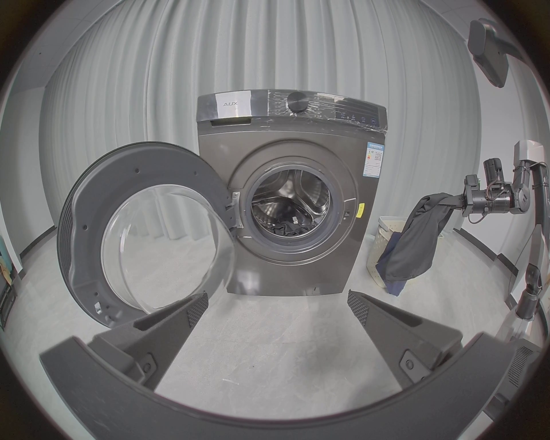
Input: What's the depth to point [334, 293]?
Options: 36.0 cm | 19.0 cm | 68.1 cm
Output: 68.1 cm
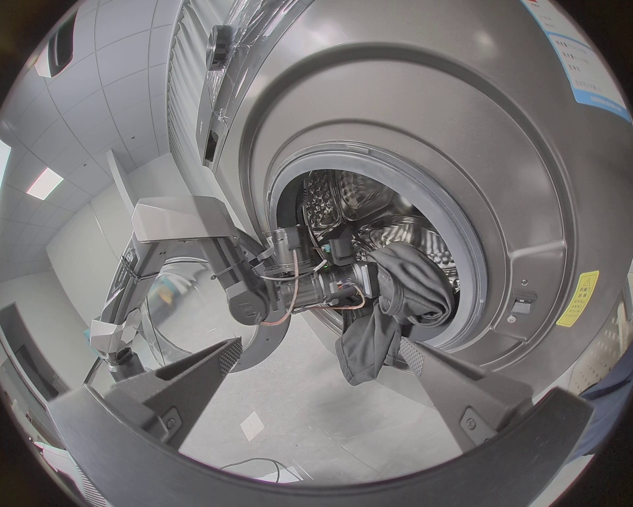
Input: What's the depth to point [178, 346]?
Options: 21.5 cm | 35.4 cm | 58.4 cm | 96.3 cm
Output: 35.4 cm
